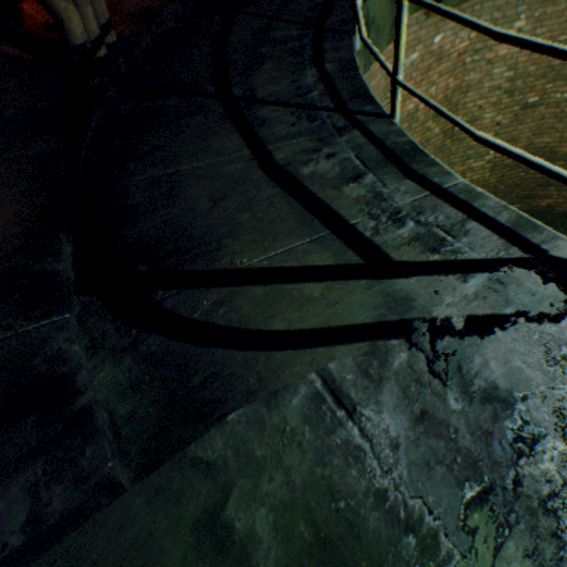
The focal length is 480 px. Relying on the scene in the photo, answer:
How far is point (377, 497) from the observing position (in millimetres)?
1573

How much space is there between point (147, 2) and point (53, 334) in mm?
4625

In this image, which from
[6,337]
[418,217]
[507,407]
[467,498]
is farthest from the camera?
[418,217]

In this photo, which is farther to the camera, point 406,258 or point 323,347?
point 406,258

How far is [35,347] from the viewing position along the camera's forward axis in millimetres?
1822

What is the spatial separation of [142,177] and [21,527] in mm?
1989

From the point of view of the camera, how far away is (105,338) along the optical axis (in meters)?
1.98

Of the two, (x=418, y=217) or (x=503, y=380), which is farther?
(x=418, y=217)

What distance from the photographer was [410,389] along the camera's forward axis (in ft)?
5.86

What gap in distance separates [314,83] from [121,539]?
3049 millimetres

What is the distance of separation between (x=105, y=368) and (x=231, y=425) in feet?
1.91

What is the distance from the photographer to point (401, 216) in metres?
2.35

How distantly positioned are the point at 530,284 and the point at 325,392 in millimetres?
939

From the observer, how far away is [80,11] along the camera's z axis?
3715 millimetres

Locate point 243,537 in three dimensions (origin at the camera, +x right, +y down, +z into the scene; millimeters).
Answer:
(-133, 763, 1501)

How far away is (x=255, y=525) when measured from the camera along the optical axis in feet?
4.99

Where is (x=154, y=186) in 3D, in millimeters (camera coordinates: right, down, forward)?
(-771, -579, 2727)

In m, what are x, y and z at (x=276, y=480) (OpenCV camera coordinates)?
(-0.04, 0.63, 1.60)

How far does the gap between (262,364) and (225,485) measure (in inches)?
17.6

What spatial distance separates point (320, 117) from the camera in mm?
3073

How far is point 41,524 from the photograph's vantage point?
1372 mm

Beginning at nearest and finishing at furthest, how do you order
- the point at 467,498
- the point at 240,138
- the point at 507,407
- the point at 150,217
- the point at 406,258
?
the point at 467,498
the point at 507,407
the point at 406,258
the point at 150,217
the point at 240,138

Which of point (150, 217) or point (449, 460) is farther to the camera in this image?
point (150, 217)
